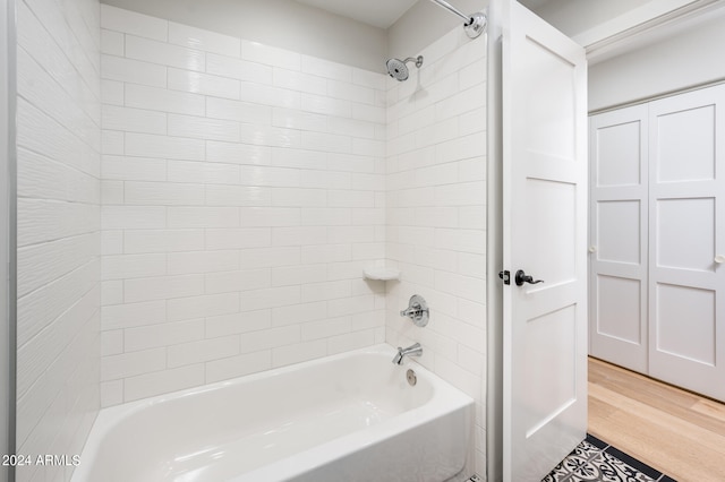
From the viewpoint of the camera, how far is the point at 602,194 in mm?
2732

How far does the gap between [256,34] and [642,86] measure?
9.09 ft

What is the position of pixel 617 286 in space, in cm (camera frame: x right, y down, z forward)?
(213, 38, 268)

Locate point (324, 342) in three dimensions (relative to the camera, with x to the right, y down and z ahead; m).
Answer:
(-0.23, 0.63, 1.99)

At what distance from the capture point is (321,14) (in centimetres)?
192

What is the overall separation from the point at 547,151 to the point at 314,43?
1.43 metres

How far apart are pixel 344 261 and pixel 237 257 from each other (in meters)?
0.65

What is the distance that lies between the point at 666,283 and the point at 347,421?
2.53 metres

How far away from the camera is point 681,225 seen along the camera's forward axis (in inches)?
91.0

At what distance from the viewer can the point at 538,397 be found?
1.50m

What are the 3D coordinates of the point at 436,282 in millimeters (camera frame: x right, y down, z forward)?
(406, 227, 1760)

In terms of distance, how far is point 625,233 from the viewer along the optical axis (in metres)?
2.61

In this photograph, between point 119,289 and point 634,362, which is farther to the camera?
point 634,362

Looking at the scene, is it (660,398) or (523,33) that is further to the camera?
(660,398)

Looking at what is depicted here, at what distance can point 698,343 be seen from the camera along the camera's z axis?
7.39 ft

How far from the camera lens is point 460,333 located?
5.29 feet

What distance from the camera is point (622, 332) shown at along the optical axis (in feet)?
8.69

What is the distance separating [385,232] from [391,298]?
444mm

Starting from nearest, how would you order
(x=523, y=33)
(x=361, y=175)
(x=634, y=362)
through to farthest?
1. (x=523, y=33)
2. (x=361, y=175)
3. (x=634, y=362)

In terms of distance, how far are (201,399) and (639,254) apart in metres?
3.21

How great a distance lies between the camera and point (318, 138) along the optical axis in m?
1.92

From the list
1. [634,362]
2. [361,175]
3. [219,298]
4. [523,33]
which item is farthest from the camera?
[634,362]

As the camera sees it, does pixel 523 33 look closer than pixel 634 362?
Yes
